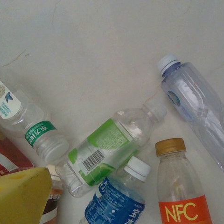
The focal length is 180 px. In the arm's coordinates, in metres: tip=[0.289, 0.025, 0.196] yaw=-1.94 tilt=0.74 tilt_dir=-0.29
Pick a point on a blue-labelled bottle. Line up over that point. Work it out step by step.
Blue-labelled bottle: pixel (118, 203)
Where the gripper would land: (148, 168)
Gap right in the image: about -0.033 m
Gap up in the image: about -0.036 m
Image right, in the arm's axes = (cos(yaw), sin(yaw)) = (cos(-1.94), sin(-1.94)) = (-0.361, -0.933)
Image up, in the arm's axes = (-sin(yaw), cos(yaw)) = (0.933, -0.361)
Move = gap right * image right + gap up * image up = -0.033 * (-0.361, -0.933) + (-0.036) * (0.933, -0.361) = (-0.022, 0.044) m
Goal = tip + move = (0.289, 0.025) + (-0.022, 0.044) = (0.267, 0.069) m
Distance to move = sqrt((-0.022)^2 + 0.044^2) = 0.049 m
Already lined up (within 0.02 m)? 0.049 >= 0.02, so no
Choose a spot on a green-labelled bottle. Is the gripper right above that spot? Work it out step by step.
Green-labelled bottle: pixel (107, 151)
Where the gripper would land: (148, 168)
Gap right in the image: about -0.051 m
Gap up in the image: about 0.020 m
Image right, in the arm's axes = (cos(yaw), sin(yaw)) = (cos(-1.94), sin(-1.94)) = (-0.361, -0.933)
Image up, in the arm's axes = (-sin(yaw), cos(yaw)) = (0.933, -0.361)
Move = gap right * image right + gap up * image up = -0.051 * (-0.361, -0.933) + 0.020 * (0.933, -0.361) = (0.037, 0.040) m
Goal = tip + move = (0.289, 0.025) + (0.037, 0.040) = (0.326, 0.065) m
Distance to move = sqrt(0.037^2 + 0.040^2) = 0.054 m
Lined up (within 0.02 m)? 0.054 >= 0.02, so no
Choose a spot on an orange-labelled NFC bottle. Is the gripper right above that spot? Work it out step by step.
Orange-labelled NFC bottle: pixel (181, 186)
Where the gripper would land: (148, 168)
Gap right in the image: about 0.039 m
Gap up in the image: about -0.020 m
Image right, in the arm's axes = (cos(yaw), sin(yaw)) = (cos(-1.94), sin(-1.94)) = (-0.361, -0.933)
Image up, in the arm's axes = (-sin(yaw), cos(yaw)) = (0.933, -0.361)
Move = gap right * image right + gap up * image up = 0.039 * (-0.361, -0.933) + (-0.020) * (0.933, -0.361) = (-0.033, -0.029) m
Goal = tip + move = (0.289, 0.025) + (-0.033, -0.029) = (0.256, -0.004) m
Distance to move = sqrt((-0.033)^2 + (-0.029)^2) = 0.044 m
Lined up (within 0.02 m)? 0.044 >= 0.02, so no
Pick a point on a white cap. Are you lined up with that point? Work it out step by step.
White cap: pixel (168, 63)
Where the gripper would land: (148, 168)
Gap right in the image: about 0.029 m
Gap up in the image: about 0.143 m
Image right, in the arm's axes = (cos(yaw), sin(yaw)) = (cos(-1.94), sin(-1.94)) = (-0.361, -0.933)
Image up, in the arm's axes = (-sin(yaw), cos(yaw)) = (0.933, -0.361)
Move = gap right * image right + gap up * image up = 0.029 * (-0.361, -0.933) + 0.143 * (0.933, -0.361) = (0.123, -0.079) m
Goal = tip + move = (0.289, 0.025) + (0.123, -0.079) = (0.412, -0.054) m
Distance to move = sqrt(0.123^2 + (-0.079)^2) = 0.146 m
Lined up (within 0.02 m)? 0.146 >= 0.02, so no
